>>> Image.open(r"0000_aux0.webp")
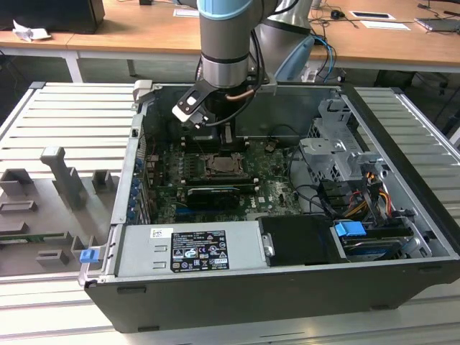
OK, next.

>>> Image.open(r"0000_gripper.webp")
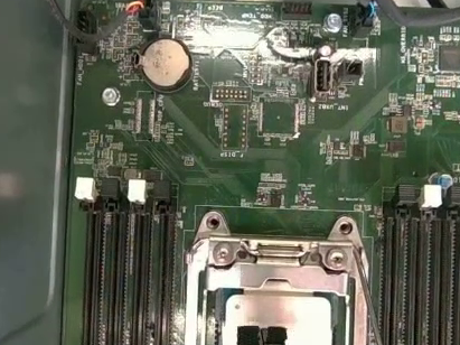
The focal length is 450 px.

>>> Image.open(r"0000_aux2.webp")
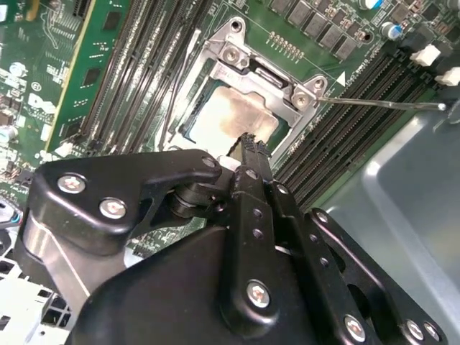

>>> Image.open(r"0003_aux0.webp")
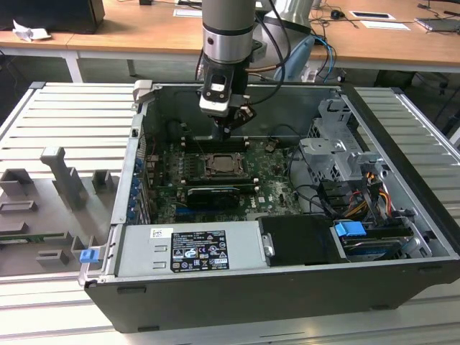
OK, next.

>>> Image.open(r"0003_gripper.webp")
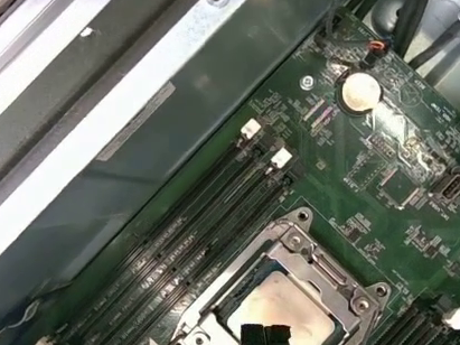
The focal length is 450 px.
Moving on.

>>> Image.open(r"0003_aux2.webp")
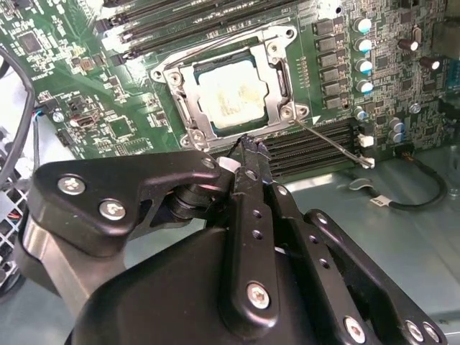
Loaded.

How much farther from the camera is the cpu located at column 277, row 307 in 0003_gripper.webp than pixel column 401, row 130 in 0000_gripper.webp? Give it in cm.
3.4 cm
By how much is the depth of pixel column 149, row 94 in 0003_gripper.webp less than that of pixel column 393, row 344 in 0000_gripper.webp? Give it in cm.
9.7 cm
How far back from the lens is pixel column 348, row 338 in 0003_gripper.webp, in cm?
22.1 cm
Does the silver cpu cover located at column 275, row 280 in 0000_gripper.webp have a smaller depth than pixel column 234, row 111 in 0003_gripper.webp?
yes
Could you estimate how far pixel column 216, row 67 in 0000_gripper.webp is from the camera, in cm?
19.2 cm
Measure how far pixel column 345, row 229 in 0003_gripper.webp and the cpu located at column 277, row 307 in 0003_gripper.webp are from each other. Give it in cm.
5.3 cm
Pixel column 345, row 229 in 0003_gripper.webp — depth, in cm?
22.9 cm
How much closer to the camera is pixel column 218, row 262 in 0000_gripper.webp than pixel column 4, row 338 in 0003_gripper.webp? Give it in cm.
3.0 cm
